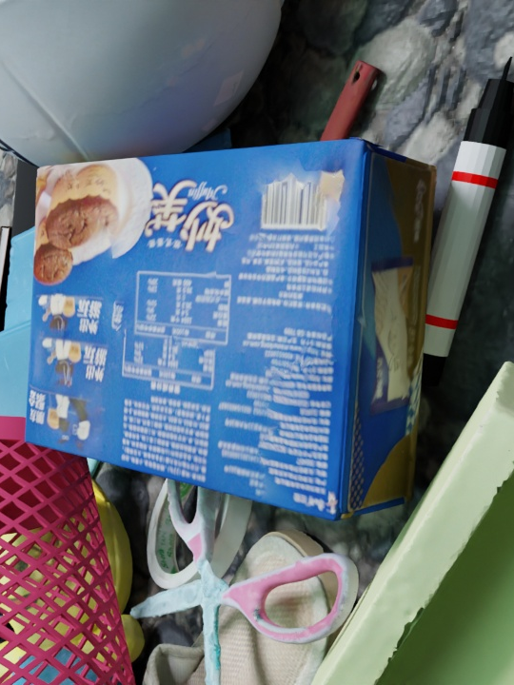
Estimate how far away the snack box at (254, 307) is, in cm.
43.4
